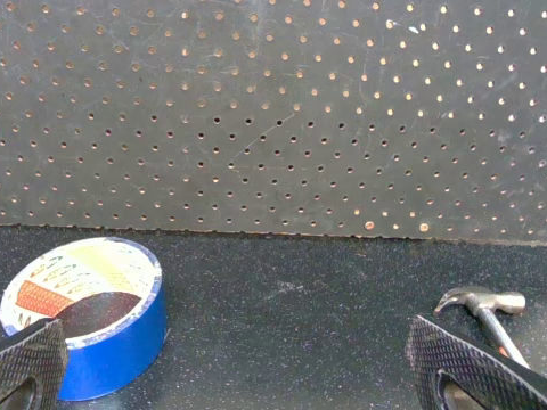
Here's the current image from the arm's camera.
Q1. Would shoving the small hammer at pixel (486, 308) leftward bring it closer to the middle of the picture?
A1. yes

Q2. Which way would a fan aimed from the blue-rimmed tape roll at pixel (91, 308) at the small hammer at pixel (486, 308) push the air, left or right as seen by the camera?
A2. right

